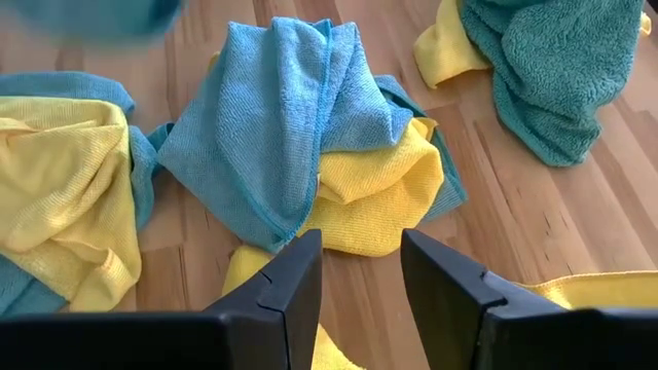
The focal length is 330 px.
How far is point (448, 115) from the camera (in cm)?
30.8
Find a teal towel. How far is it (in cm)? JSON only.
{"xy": [556, 44], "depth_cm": 27.9}
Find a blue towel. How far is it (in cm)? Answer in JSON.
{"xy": [99, 21], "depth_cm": 35.9}
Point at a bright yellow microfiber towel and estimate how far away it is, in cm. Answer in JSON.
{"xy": [380, 184], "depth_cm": 23.3}
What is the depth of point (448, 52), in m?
0.304
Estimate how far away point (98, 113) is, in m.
0.284
